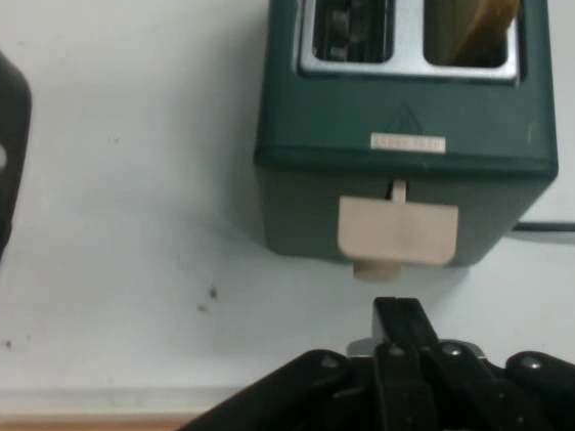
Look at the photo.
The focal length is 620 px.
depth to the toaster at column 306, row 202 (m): 0.298
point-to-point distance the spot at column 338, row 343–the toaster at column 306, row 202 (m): 0.131
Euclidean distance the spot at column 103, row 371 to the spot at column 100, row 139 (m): 0.162
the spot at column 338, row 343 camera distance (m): 0.393
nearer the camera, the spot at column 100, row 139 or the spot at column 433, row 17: spot at column 433, row 17
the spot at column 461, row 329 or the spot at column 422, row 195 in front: spot at column 422, row 195
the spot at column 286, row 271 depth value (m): 0.409
